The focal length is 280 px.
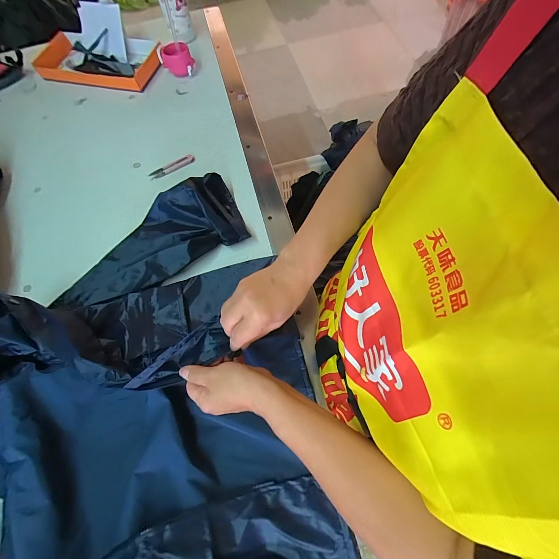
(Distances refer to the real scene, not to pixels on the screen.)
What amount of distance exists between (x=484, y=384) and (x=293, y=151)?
158.3cm

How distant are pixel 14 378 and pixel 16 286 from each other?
210 millimetres

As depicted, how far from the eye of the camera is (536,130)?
0.151 meters

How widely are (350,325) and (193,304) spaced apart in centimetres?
27.5

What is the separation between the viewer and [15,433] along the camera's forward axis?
377 millimetres

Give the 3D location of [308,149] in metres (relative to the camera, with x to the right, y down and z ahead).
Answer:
(0.161, -0.719, 1.550)

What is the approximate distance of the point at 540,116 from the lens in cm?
14.9

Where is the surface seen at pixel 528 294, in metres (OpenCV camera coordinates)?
(0.114, 0.007, 0.129)

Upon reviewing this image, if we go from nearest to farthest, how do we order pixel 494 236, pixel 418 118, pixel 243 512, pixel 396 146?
pixel 494 236 → pixel 418 118 → pixel 396 146 → pixel 243 512

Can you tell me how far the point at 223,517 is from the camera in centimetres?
34.8

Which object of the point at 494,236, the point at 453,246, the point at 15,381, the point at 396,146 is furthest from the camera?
the point at 15,381

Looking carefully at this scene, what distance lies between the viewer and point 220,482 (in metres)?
0.371

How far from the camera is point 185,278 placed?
1.591 feet

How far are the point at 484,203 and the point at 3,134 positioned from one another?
1.016 meters

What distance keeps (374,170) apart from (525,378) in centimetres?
26.9

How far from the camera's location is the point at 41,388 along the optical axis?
1.338 ft

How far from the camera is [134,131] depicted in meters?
0.645

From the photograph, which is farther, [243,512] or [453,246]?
[243,512]

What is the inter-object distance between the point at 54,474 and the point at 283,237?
1.817 meters

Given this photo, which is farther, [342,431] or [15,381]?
[15,381]

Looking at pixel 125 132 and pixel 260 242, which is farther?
pixel 125 132

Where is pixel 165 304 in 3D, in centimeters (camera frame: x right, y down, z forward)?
(-18.0, 4.0, 44.4)

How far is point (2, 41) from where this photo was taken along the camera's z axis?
1.766 metres
